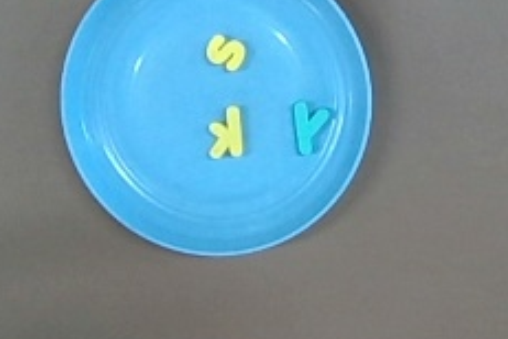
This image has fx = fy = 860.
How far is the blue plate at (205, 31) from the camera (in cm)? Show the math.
Real size ≈ 19.7 cm
Edge pixels: (62, 100), (370, 100)
Size in pixels = 370 − 62 = 308 px
Depth = focal length × real size ÷ size in pixels = 860 × 19.7 ÷ 308 = 55.0 cm
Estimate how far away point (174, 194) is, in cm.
56.8
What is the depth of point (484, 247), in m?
0.570
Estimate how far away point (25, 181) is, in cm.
57.5
